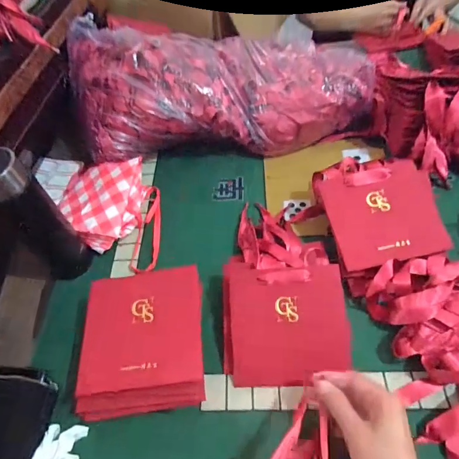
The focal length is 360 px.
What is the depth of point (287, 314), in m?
0.439
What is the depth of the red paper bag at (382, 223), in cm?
51.0
